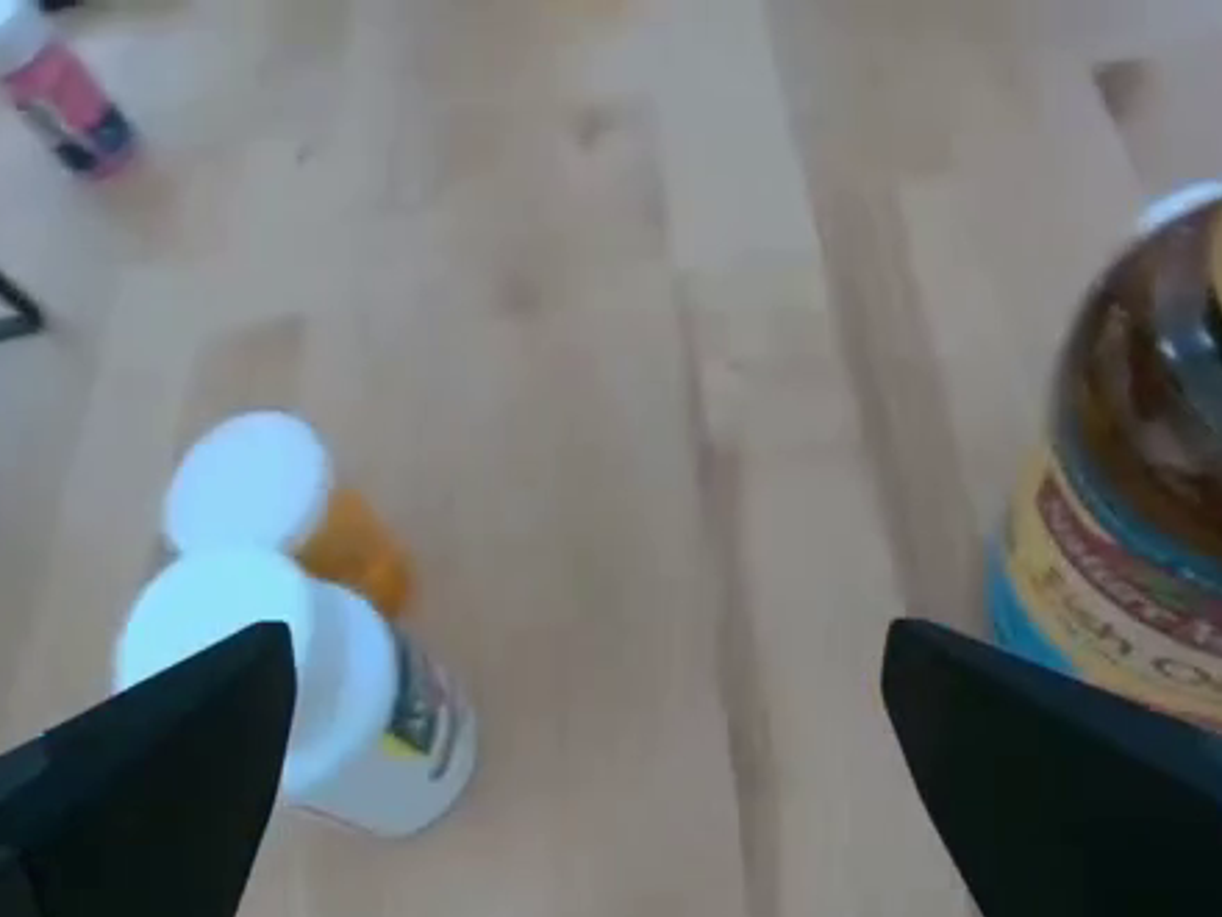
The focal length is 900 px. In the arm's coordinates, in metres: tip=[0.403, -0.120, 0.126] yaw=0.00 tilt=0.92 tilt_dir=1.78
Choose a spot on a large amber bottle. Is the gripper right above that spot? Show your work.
Large amber bottle: pixel (1192, 554)
Where the gripper would land: (695, 860)
Offset right in the picture ≈ 0.085 m
Offset up in the picture ≈ 0.023 m
Picture right, in the arm's axes = (cos(yaw), sin(yaw)) = (cos(0.00), sin(0.00)) = (1.000, 0.000)
Picture up, in the arm's axes = (-sin(yaw), cos(yaw)) = (0.000, 1.000)
Move = offset right * picture right + offset up * picture up = 0.085 * (1.000, 0.000) + 0.023 * (0.000, 1.000) = (0.085, 0.023) m
New position = tip + move = (0.403, -0.120) + (0.085, 0.023) = (0.488, -0.097) m
Length of the move = sqrt(0.085^2 + 0.023^2) = 0.088 m
Lined up (within 0.02 m)? 0.088 >= 0.02, so no
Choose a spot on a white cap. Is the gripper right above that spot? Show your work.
White cap: pixel (248, 490)
Where the gripper would land: (695, 860)
Offset right in the picture ≈ -0.098 m
Offset up in the picture ≈ 0.082 m
Picture right, in the arm's axes = (cos(yaw), sin(yaw)) = (cos(0.00), sin(0.00)) = (1.000, 0.000)
Picture up, in the arm's axes = (-sin(yaw), cos(yaw)) = (0.000, 1.000)
Move = offset right * picture right + offset up * picture up = -0.098 * (1.000, 0.000) + 0.082 * (0.000, 1.000) = (-0.098, 0.082) m
New position = tip + move = (0.403, -0.120) + (-0.098, 0.082) = (0.305, -0.038) m
Length of the move = sqrt((-0.098)^2 + 0.082^2) = 0.128 m
Lined up (within 0.02 m)? 0.128 >= 0.02, so no
